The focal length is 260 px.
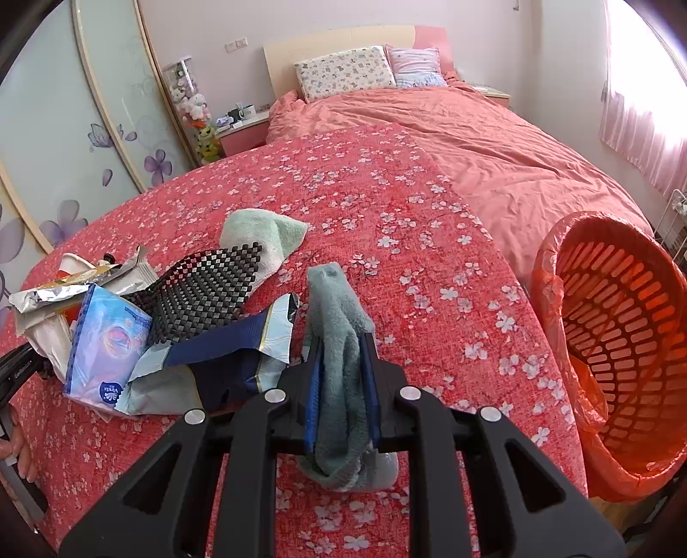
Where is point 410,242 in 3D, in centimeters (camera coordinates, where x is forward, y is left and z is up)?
(16.8, -4.4, 2.5)

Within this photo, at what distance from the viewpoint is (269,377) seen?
99mm

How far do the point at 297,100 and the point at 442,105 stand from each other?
927 millimetres

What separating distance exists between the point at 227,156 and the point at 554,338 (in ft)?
6.69

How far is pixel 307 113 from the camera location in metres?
1.26

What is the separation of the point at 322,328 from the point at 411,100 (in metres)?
1.61

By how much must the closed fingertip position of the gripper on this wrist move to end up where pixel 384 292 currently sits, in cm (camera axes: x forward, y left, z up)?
(1.8, -2.2, 3.0)

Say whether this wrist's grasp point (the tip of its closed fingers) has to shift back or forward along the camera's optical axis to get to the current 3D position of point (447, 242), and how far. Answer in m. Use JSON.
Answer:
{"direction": "forward", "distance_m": 0.034}

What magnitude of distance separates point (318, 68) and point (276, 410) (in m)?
1.98

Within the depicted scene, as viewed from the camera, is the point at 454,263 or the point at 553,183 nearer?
the point at 454,263

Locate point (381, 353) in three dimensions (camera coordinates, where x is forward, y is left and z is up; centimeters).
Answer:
(12.5, -1.9, -3.6)

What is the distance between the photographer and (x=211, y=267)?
0.538 feet

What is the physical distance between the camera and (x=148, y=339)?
0.13 m

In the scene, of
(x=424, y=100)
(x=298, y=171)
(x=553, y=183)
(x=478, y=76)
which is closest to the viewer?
(x=298, y=171)

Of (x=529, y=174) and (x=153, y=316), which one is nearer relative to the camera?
(x=153, y=316)

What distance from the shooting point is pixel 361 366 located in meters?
0.10

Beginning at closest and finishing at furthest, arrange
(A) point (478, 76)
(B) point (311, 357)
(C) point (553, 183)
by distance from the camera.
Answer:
(B) point (311, 357) < (C) point (553, 183) < (A) point (478, 76)

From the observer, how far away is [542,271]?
14.9 centimetres

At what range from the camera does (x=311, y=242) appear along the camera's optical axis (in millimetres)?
182

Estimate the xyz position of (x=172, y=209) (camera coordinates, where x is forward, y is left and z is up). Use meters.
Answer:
(0.269, 0.210, 0.088)

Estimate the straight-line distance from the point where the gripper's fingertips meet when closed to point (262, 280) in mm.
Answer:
68

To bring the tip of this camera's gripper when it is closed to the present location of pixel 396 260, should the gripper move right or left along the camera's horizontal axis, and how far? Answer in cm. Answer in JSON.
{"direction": "right", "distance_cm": 3.2}

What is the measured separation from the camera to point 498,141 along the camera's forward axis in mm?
811

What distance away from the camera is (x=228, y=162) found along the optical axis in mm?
328

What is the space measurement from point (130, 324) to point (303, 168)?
0.22 meters

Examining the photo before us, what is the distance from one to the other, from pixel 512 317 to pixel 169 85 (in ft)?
7.54

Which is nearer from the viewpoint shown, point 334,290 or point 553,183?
point 334,290
